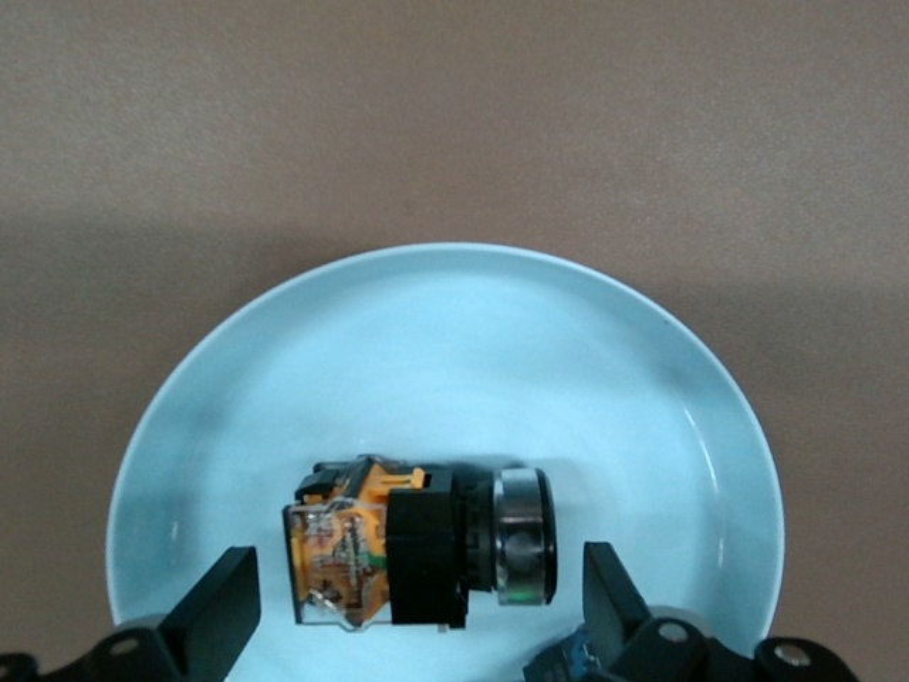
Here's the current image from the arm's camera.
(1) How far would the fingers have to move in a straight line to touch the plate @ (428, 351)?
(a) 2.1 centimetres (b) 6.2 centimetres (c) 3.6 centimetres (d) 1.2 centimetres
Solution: b
